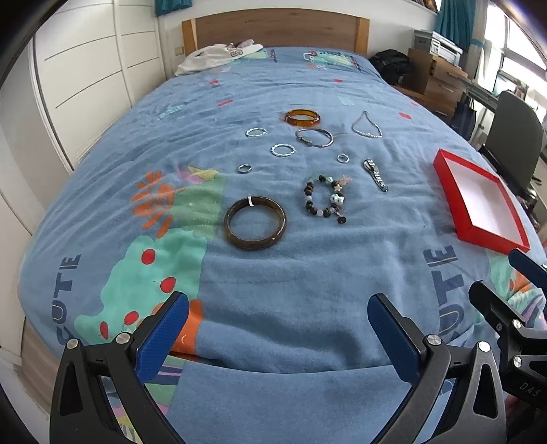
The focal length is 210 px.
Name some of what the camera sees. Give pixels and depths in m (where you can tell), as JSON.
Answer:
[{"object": "chain necklace", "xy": [367, 126]}, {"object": "blue patterned bed", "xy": [308, 273], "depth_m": 0.208}, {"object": "beaded bracelet", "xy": [325, 200]}, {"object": "red tray", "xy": [479, 236]}, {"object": "dark bangle", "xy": [255, 223]}, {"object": "amber bangle", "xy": [303, 118]}]

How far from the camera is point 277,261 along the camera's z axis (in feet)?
0.72

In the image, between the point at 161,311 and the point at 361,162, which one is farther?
the point at 361,162

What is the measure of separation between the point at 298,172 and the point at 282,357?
0.24 m

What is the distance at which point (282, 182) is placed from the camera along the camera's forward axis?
11.37 inches

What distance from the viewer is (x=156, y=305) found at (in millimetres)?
192

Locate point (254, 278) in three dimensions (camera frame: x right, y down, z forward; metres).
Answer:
(-0.023, 0.046, 0.207)

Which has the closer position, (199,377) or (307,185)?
(199,377)

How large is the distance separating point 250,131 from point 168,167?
0.563ft

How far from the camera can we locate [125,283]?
0.670ft

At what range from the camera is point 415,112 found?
0.56 metres

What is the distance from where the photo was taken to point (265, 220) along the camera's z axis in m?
0.25

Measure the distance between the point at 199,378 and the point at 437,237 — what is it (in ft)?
1.08

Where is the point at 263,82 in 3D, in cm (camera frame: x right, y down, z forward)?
(-5.2, -55.5, 63.4)

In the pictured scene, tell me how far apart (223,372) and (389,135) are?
1.670 ft

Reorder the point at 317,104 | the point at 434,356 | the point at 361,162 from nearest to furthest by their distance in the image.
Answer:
1. the point at 434,356
2. the point at 361,162
3. the point at 317,104

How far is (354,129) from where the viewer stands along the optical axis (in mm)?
387

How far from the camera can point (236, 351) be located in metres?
0.16
